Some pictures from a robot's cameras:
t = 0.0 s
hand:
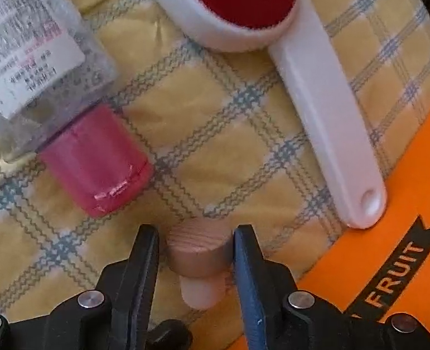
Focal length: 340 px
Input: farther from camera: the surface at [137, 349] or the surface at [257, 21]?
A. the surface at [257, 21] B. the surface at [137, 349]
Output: A.
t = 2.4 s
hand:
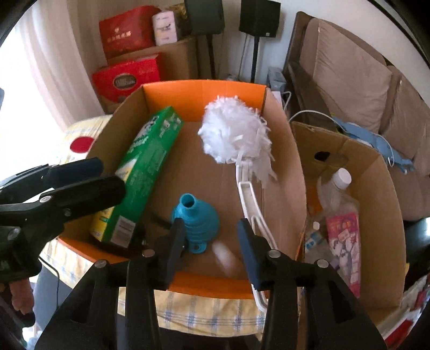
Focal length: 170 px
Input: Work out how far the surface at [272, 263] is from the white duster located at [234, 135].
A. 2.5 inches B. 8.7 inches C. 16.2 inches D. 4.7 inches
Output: D.
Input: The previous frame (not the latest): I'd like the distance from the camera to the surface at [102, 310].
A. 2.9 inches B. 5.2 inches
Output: A.
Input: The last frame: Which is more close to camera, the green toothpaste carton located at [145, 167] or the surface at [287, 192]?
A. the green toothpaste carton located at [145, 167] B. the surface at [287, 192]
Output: B.
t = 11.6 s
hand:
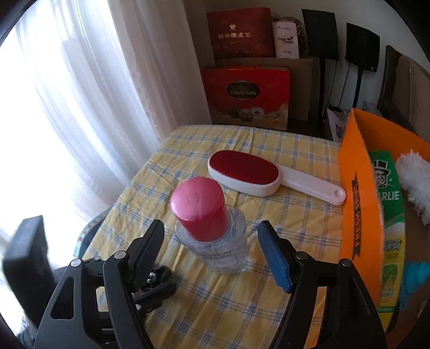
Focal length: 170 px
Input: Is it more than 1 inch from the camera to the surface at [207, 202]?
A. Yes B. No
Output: A.
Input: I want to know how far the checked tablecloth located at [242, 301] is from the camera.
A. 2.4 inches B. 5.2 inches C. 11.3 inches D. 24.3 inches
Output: B.
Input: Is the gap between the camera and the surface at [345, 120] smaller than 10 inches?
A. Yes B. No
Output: B.
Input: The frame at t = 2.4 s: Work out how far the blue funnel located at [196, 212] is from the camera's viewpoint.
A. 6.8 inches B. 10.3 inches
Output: A.
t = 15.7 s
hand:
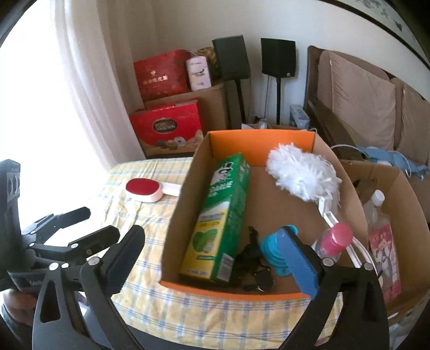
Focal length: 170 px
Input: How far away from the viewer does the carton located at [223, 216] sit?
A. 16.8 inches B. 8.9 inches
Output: B.
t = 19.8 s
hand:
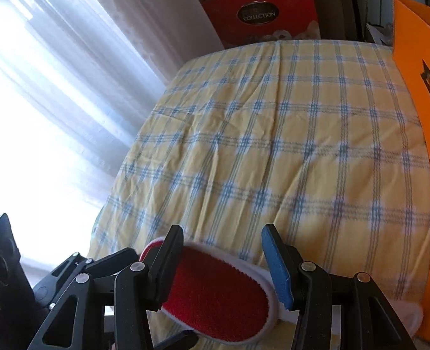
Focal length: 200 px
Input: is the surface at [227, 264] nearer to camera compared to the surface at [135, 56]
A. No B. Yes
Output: B.
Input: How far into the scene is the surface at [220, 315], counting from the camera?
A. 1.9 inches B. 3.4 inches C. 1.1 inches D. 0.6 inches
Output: B.
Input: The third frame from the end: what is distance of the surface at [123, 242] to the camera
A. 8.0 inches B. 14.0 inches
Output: A.
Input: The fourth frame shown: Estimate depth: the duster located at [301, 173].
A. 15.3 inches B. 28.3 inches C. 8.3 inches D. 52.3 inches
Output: C.
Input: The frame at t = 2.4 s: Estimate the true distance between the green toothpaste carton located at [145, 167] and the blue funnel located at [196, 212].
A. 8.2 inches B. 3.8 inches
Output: B.
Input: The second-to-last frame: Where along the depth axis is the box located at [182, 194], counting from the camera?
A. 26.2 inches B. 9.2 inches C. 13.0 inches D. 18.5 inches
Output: B.
